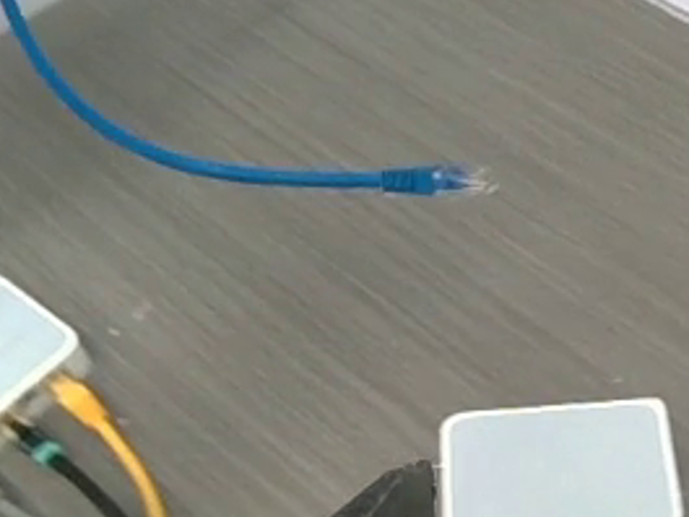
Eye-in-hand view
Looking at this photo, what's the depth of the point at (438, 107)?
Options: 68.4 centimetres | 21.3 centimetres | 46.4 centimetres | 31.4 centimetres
68.4 centimetres
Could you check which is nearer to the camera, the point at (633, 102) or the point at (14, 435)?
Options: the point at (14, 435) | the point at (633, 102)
the point at (14, 435)
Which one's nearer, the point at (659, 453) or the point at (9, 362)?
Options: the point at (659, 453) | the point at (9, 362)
the point at (659, 453)
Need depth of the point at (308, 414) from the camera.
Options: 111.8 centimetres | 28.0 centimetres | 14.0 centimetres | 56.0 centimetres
56.0 centimetres
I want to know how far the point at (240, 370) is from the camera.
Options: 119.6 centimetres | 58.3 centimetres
58.3 centimetres
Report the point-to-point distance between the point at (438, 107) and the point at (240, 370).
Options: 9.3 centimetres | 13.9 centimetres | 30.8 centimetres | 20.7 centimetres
20.7 centimetres
